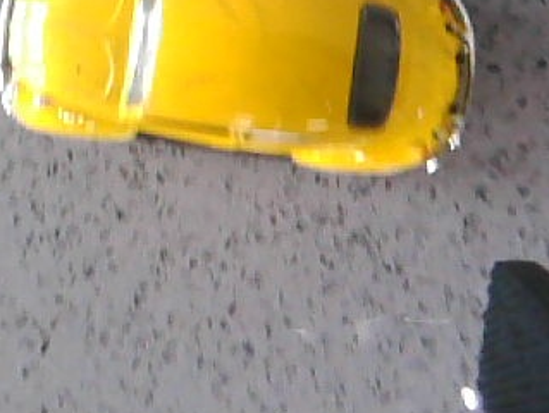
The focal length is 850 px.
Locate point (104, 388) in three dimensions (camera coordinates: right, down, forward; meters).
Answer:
(-0.043, 0.045, 0.218)

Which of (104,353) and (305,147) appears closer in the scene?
(305,147)

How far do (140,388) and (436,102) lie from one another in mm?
102

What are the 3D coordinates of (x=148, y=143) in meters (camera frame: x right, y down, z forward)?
(-0.032, -0.016, 0.212)

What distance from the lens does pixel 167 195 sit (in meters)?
0.213

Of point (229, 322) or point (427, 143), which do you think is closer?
point (427, 143)

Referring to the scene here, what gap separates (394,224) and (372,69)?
0.048 metres

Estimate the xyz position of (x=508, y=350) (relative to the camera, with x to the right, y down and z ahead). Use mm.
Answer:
(30, 18, 113)

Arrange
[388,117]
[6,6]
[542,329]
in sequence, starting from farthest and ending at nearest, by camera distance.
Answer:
[6,6], [388,117], [542,329]

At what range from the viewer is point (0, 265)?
217 mm

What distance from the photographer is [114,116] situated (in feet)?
0.604

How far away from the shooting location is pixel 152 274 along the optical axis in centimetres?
21.5

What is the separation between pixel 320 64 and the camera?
6.78 inches

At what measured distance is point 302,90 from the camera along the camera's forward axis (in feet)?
0.566

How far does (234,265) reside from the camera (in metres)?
0.214

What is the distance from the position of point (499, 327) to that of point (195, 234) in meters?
0.110

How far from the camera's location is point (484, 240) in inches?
8.25

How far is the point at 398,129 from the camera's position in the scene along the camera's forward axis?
0.183 metres

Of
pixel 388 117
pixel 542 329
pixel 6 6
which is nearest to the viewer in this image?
pixel 542 329

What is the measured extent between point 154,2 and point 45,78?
0.104 feet

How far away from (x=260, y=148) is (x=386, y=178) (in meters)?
0.040

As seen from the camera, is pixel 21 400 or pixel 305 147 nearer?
pixel 305 147

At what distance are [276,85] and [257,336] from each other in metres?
0.071
